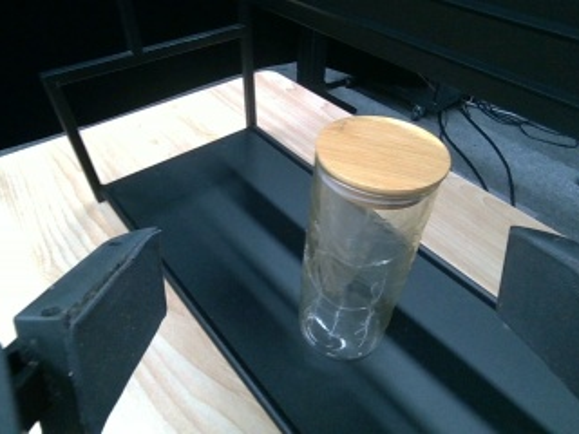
As for pixel (x=185, y=105) and the round bamboo lid at (x=380, y=156), the farther away is pixel (x=185, y=105).
In this image, the depth of pixel (x=476, y=313) is roughly 31.0 cm.
The range from the camera to pixel (x=109, y=311) is 7.0 cm.
Of pixel (x=143, y=71) and pixel (x=131, y=355), the one farther from the camera is pixel (x=143, y=71).
The estimated depth of pixel (x=563, y=147) from the camera is 161.5 cm.
The camera is separated from pixel (x=505, y=190) by 142.6 cm.
